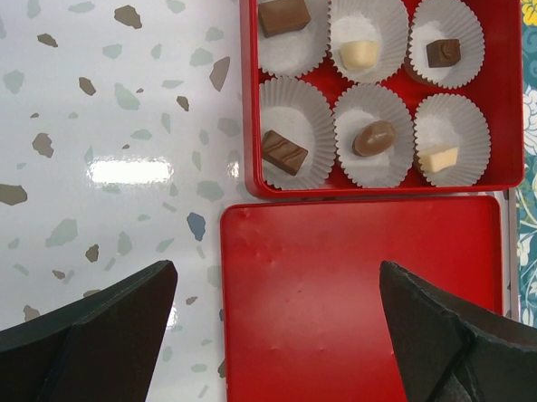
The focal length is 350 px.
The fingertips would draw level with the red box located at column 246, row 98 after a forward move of 5.3 inches.
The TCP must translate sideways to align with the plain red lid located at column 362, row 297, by 2.6 inches right.
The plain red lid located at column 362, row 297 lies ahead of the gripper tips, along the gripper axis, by 2.4 inches.
